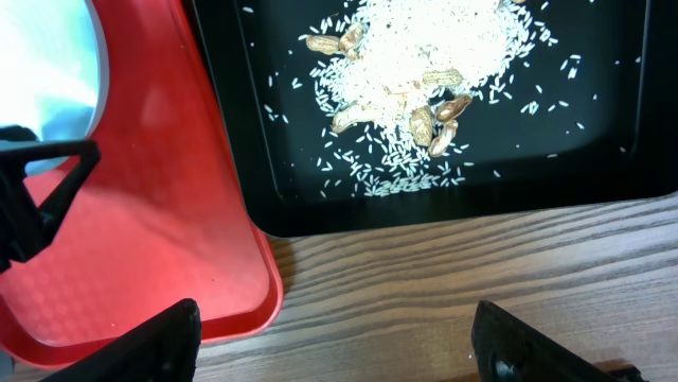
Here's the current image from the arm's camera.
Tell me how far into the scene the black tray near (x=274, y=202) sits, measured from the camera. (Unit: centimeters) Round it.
26

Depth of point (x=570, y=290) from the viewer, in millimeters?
260

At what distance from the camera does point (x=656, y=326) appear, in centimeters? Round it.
26

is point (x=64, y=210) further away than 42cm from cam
nope

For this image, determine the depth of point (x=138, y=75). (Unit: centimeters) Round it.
25

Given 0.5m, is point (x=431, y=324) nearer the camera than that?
yep

